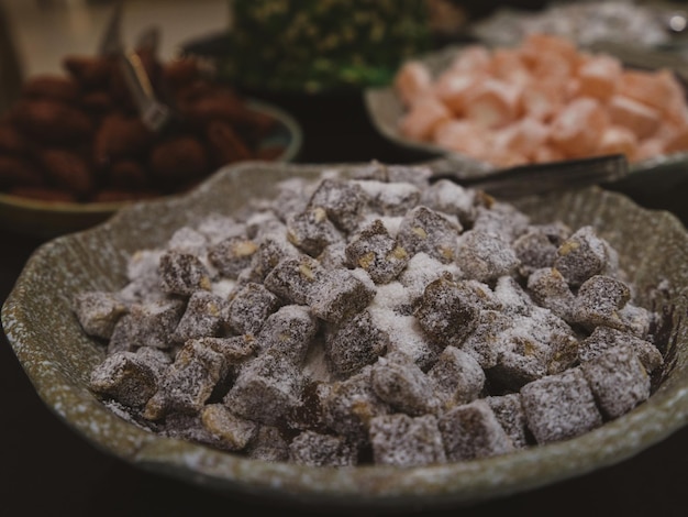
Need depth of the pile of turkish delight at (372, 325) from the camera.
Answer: 379 mm
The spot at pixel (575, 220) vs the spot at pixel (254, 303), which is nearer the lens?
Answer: the spot at pixel (254, 303)
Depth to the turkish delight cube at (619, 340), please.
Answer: 382 mm
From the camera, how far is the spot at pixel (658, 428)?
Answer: 336 mm
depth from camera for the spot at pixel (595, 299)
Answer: 399 mm
